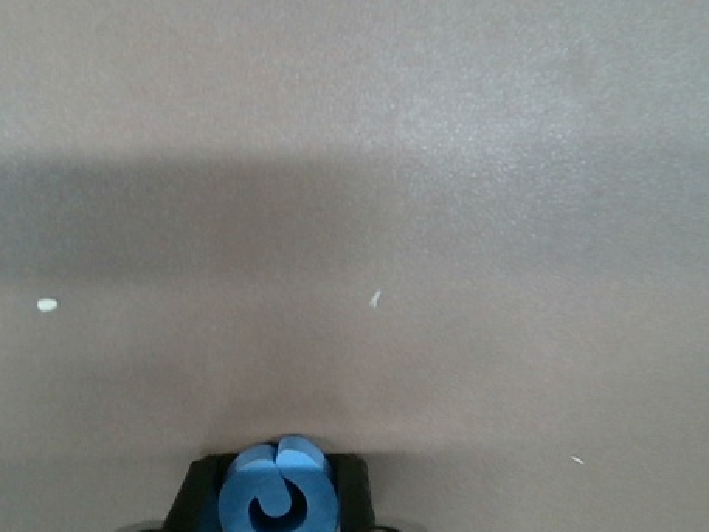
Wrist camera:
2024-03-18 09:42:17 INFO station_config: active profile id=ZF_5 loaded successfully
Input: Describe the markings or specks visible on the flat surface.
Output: The plain surface has a few small, scattered white specks on it.
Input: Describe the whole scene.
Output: The camera looks at a mostly bare, grey-brown surface with a few small white specks scattered on it. A blue, curled gripper tip with black parts on either side shows at the bottom edge. A soft shadow band crosses the upper left, and light reflects off the upper right.
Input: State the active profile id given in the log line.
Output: The active profile id is ZF_5.
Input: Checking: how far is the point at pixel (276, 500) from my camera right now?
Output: 142 mm.
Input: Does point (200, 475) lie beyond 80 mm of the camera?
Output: Yes.
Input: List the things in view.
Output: Grey-brown surface, white specks, blue curled gripper fingers, black mount
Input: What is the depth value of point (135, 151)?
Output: 141 mm.
